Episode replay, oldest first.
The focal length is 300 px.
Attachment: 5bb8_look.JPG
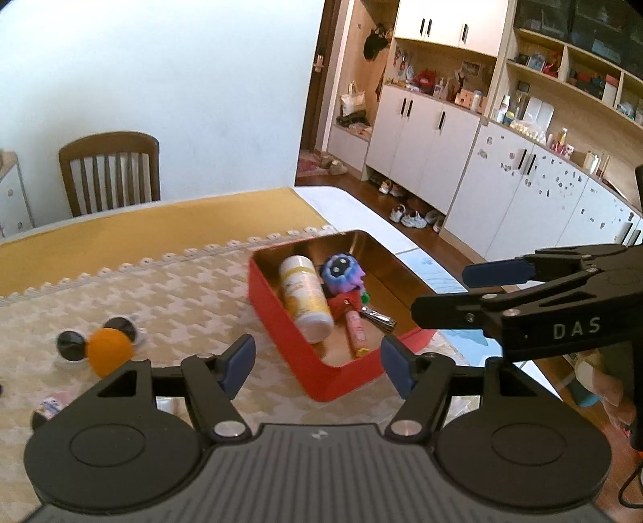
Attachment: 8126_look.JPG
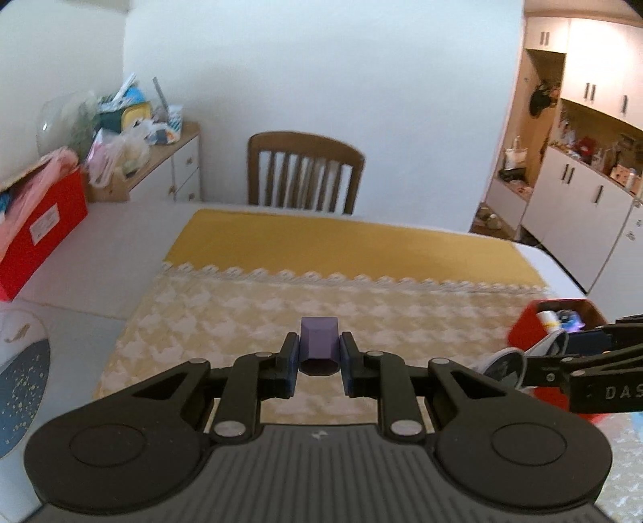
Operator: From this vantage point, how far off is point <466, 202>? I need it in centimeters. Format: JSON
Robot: {"estimate_cm": 129.2}
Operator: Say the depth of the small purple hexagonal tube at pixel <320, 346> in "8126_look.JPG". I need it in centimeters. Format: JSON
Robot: {"estimate_cm": 14.1}
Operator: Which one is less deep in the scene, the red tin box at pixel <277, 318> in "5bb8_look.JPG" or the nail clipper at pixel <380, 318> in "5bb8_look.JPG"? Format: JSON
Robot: {"estimate": "red tin box"}
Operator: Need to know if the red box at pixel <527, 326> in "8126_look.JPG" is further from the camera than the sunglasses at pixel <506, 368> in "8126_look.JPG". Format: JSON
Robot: {"estimate": true}
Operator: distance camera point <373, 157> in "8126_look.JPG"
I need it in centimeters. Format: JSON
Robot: {"estimate_cm": 114.3}
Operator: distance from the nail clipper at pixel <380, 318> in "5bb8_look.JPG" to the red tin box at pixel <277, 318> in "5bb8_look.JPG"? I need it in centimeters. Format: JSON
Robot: {"estimate_cm": 13.4}
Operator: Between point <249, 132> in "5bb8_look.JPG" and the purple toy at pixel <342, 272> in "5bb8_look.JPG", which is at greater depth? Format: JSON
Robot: {"estimate": "point <249, 132> in \"5bb8_look.JPG\""}
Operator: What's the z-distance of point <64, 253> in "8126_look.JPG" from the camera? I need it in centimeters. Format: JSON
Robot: {"estimate_cm": 37.5}
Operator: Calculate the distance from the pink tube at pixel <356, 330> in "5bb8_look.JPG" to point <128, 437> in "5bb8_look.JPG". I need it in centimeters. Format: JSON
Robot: {"estimate_cm": 30.0}
